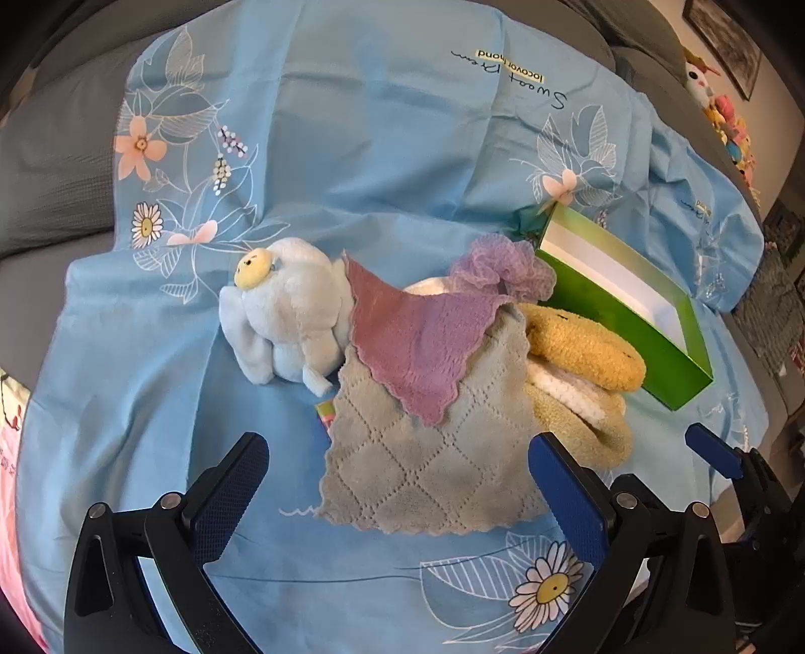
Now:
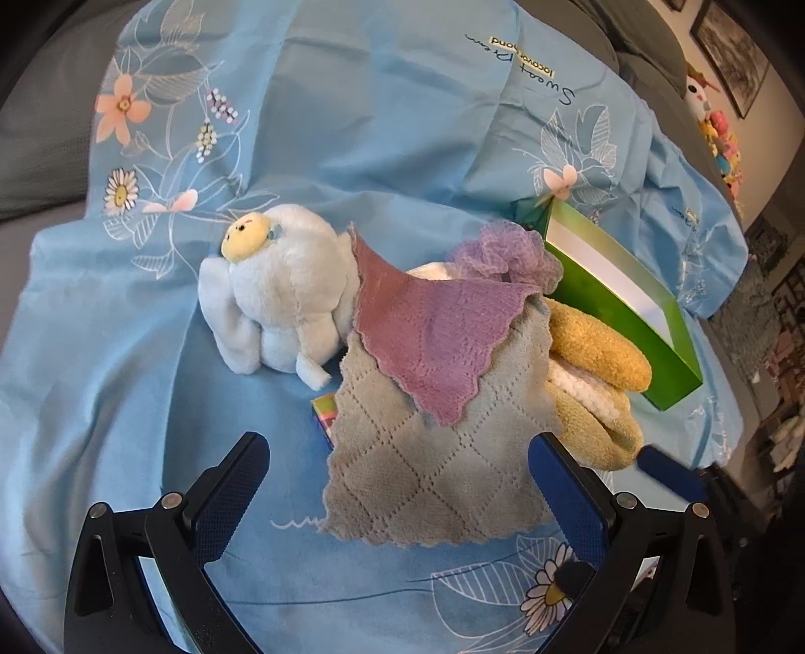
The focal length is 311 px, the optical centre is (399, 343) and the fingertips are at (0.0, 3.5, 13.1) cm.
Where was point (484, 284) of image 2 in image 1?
[463, 298]
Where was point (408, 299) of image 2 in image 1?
[401, 313]
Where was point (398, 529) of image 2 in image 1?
[384, 517]
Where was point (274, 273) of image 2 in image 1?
[278, 299]
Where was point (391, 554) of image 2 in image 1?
[381, 541]
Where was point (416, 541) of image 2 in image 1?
[399, 528]
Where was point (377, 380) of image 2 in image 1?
[370, 387]
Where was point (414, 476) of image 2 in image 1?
[401, 471]
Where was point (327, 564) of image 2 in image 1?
[323, 547]
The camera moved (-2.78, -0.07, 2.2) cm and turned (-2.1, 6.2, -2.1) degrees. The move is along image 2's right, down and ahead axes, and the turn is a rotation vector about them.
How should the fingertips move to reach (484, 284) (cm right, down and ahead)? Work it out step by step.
Match in image 1: (463, 298)
Lens distortion: small
With the camera's turn undone = (463, 298) rotated by (2.1, -6.2, 2.1) degrees = (431, 289)
Disparity in x = 431 - 484 = -53 px
Pixels from centre = 431 - 399 = 32 px
Depth = (focal length * move right - pixels from centre * move ahead) / disparity = (311 * (-2.78) - 32 * 2.2) / (-53) = (-864.58 - 70.4) / (-53) = -934.98 / (-53) = 17.6 cm
Right of the camera ~ 5.0 cm
Down from the camera ~ -3.5 cm
Offset = (right, down, depth) - fingertips = (5.0, -3.5, 17.6) - (0.0, 3.5, 13.1) = (5.0, -7.0, 4.5) cm
Between the fingers? no
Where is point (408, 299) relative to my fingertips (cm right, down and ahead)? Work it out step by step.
Match in image 1: (401, 313)
Lens distortion: small
With the camera's turn undone = (401, 313) rotated by (2.1, -6.2, 2.1) degrees = (368, 301)
Disparity in x = 368 - 408 = -40 px
Pixels from centre = 368 - 399 = -31 px
Depth = (focal length * move right - pixels from centre * move ahead) / disparity = (311 * (-2.78) - (-31) * 2.2) / (-40) = (-864.58 - (-68.2)) / (-40) = -796.38 / (-40) = 19.9 cm
Right of the camera = (x - centre x) * depth / focal length = (408 - 399) * 19.9 / 311 = 0.6 cm
Down from the camera = (y - centre y) * depth / focal length = (299 - 343) * 19.9 / 311 = -2.8 cm
Offset = (right, down, depth) - fingertips = (0.6, -2.8, 19.9) - (0.0, 3.5, 13.1) = (0.6, -6.3, 6.8) cm
Between the fingers? no
